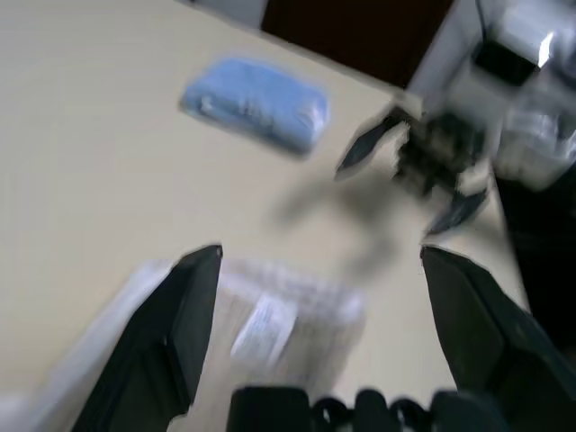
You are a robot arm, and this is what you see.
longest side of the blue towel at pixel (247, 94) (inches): 6.2
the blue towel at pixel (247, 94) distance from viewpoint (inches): 16.0
